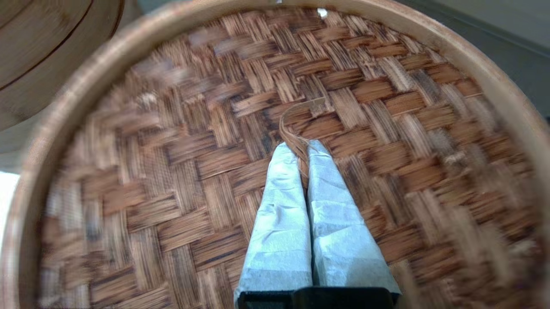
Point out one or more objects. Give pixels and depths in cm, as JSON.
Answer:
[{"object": "lid", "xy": [194, 172], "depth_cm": 15.9}]

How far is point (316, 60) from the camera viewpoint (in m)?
0.19

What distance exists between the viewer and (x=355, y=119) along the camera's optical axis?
0.553 ft

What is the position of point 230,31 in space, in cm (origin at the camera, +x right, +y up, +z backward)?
(-3.4, 9.1, -20.3)

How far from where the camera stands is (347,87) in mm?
178

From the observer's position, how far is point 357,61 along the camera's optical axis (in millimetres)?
186

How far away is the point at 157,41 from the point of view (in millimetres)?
197

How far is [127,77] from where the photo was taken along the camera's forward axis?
7.42 inches

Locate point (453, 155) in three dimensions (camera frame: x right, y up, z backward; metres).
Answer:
(0.102, 0.000, -0.158)

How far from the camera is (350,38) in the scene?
0.20 m

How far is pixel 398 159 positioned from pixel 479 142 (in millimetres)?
51

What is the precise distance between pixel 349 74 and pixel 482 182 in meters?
0.10

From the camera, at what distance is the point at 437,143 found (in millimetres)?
161

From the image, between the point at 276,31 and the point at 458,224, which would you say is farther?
the point at 276,31

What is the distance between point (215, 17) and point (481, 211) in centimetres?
21.4
